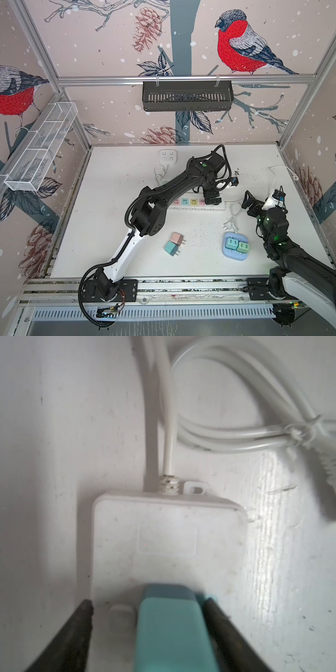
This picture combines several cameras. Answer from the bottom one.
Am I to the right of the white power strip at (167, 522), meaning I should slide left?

No

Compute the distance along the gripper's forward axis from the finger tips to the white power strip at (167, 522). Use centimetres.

1.8 centimetres

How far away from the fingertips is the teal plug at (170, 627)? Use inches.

1.0 inches

